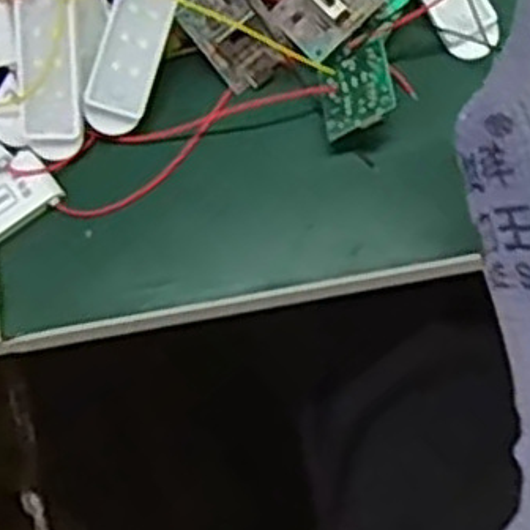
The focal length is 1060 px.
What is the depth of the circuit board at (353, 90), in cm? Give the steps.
Edges: (383, 37), (332, 145)
Real span ≈ 3.9 cm
Span in the image = √((383 - 332)² + (145 - 37)²) = 119 px
Distance = focal length × real span / span in the image = 1060 × 3.9 / 119 = 34.7 cm
